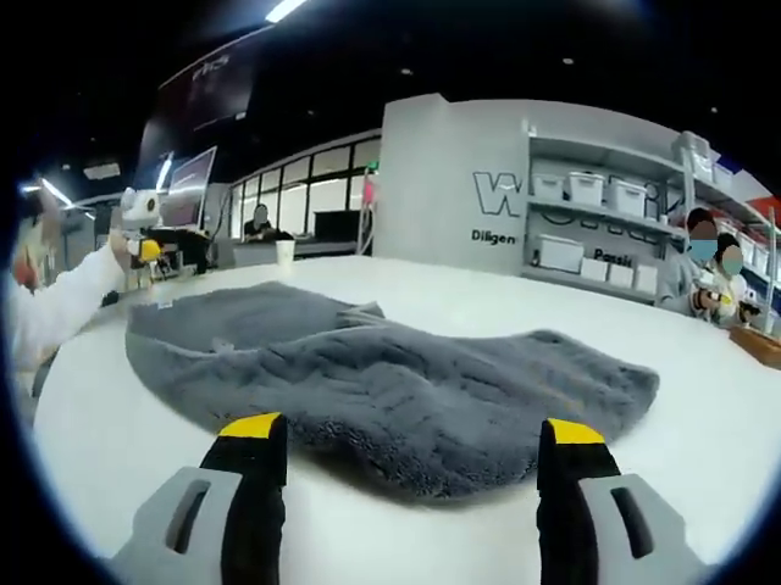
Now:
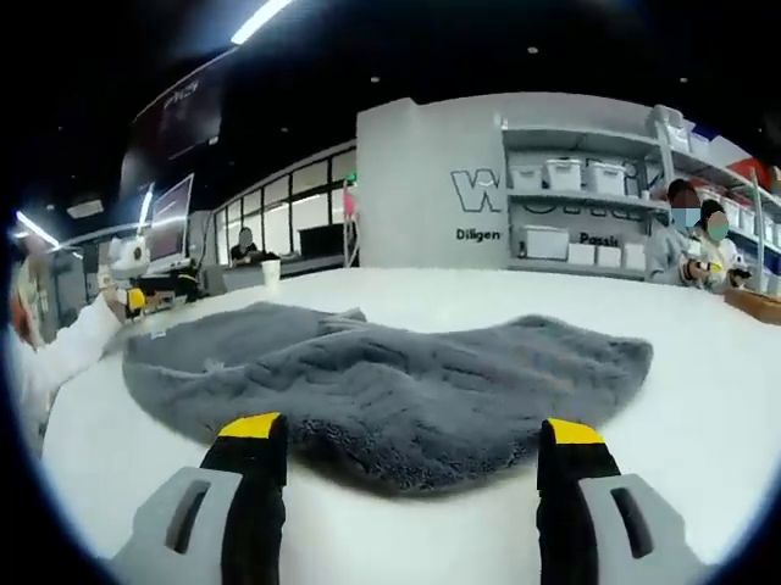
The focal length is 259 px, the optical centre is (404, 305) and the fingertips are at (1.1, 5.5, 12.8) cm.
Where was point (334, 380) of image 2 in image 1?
[353, 379]
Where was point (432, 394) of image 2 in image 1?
[451, 402]
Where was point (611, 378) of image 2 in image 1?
[620, 404]
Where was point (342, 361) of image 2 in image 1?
[361, 359]
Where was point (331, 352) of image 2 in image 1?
[350, 348]
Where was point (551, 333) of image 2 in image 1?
[565, 350]
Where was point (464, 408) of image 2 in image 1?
[481, 419]
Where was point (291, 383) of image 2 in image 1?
[306, 376]
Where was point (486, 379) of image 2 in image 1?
[502, 391]
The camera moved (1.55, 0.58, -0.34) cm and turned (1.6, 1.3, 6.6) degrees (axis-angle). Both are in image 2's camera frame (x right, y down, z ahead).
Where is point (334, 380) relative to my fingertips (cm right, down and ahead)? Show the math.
Match in image 1: (353, 379)
Lens distortion: small
With the camera's turn undone = (353, 379) rotated by (-1.6, -1.3, -6.6) degrees = (356, 393)
Parallax in x = 356 - 334 = 22 px
Pixels from centre = 356 - 404 = -48 px
Depth = (focal length · move right - pixels from centre · move ahead) / parallax = (259 · 1.55 - (-48) · (-0.34)) / 22 = (401.45 - 16.32) / 22 = 385.13 / 22 = 17.5 cm
Right of the camera ≈ -5.0 cm
Down from the camera ≈ 5.4 cm
From the fingertips = (right, down, depth) - fingertips = (-5.0, 5.4, 17.5) - (1.1, 5.5, 12.8) = (-6.1, -0.1, 4.7) cm
If I closed now, would that point be between the fingertips? no
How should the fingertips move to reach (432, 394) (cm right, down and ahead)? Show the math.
Match in image 1: (451, 402)
Lens distortion: small
With the camera's turn undone = (451, 402) rotated by (-1.6, -1.3, -6.6) degrees = (457, 404)
Parallax in x = 457 - 432 = 25 px
Pixels from centre = 457 - 404 = 53 px
Depth = (focal length · move right - pixels from centre · move ahead) / parallax = (259 · 1.55 - 53 · (-0.34)) / 25 = (401.45 - (-18.02)) / 25 = 419.47 / 25 = 16.8 cm
Right of the camera ≈ 1.9 cm
Down from the camera ≈ 6.1 cm
From the fingertips = (right, down, depth) - fingertips = (1.9, 6.1, 16.8) - (1.1, 5.5, 12.8) = (0.8, 0.6, 4.0) cm
If I closed now, would that point be between the fingertips? no
